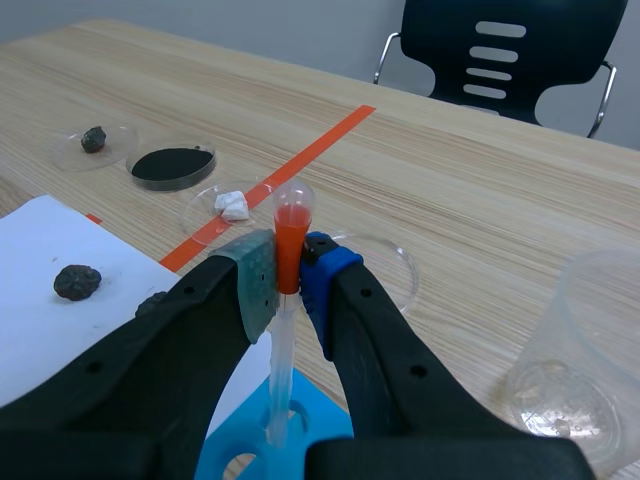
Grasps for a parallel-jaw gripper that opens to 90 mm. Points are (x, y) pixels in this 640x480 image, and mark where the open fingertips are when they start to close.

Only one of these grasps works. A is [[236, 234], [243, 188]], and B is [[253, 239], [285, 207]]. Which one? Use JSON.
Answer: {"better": "A", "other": "misses"}

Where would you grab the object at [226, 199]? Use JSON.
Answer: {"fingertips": [[214, 236], [252, 187]]}

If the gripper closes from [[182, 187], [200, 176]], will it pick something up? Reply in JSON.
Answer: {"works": false, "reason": "too_narrow"}

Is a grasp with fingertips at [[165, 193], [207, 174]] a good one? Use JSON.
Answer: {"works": false, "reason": "finger_hits_object"}

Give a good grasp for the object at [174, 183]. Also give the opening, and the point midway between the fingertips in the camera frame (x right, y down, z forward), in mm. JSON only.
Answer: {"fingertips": [[183, 171], [190, 197]], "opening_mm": 45, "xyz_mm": [-134, -52, 376]}

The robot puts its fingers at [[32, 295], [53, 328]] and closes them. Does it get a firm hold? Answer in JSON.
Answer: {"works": false, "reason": "misses"}

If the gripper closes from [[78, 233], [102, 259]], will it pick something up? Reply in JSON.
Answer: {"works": false, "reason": "misses"}

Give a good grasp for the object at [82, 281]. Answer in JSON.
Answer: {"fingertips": [[30, 295], [129, 278]]}

